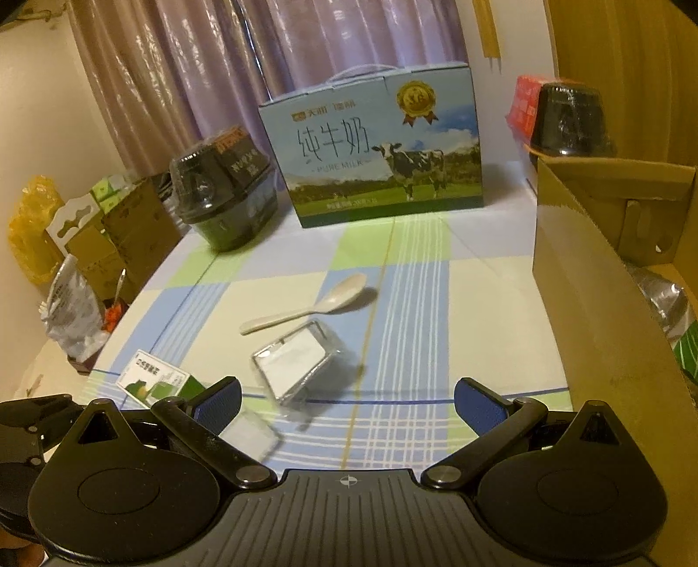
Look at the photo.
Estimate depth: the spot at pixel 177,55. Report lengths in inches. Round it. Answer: 40 inches
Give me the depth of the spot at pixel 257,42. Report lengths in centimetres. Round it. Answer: 97 centimetres
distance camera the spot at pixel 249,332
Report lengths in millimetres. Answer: 354 millimetres
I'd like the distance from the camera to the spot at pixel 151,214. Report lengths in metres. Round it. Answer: 1.12 metres
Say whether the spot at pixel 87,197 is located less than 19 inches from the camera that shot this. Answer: no
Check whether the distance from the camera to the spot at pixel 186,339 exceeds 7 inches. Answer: yes
